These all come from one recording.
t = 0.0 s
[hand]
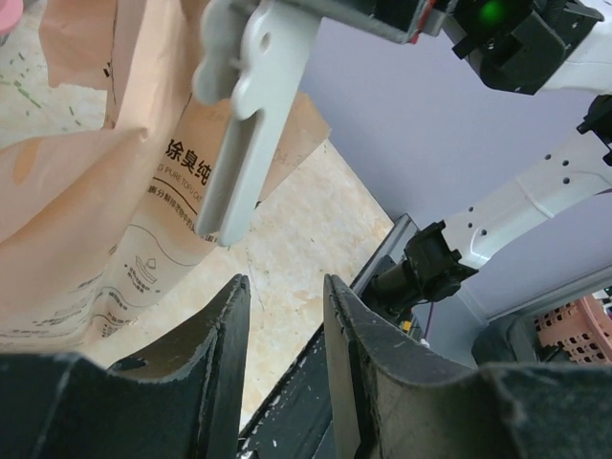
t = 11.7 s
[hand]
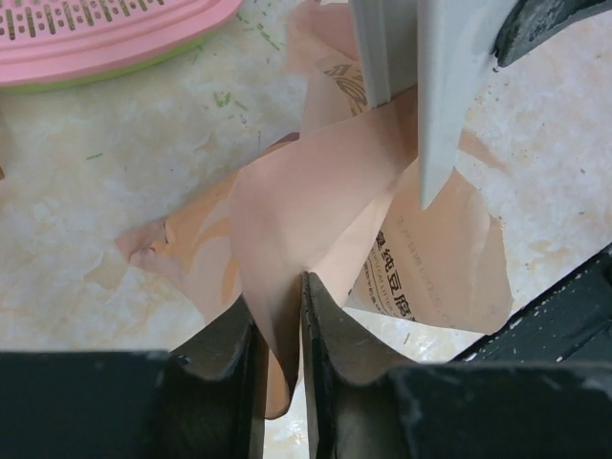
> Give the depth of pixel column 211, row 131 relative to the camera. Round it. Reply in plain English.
Seen from the camera, pixel column 211, row 131 lies at a depth of 39 cm.
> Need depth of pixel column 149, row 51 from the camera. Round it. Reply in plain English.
The range from the camera to pixel column 149, row 51 is 31 cm.
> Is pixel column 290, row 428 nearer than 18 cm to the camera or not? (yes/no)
no
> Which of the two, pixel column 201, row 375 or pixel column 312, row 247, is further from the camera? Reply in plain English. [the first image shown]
Of pixel column 201, row 375 and pixel column 312, row 247, the one sitting further away is pixel column 312, row 247.
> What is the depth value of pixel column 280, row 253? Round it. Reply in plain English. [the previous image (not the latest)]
In camera coordinates, pixel column 280, row 253 has a depth of 53 cm.
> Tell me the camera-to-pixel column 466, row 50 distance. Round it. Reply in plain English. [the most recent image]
Seen from the camera, pixel column 466, row 50 lies at a depth of 9 cm.
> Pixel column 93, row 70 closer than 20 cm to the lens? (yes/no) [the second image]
no
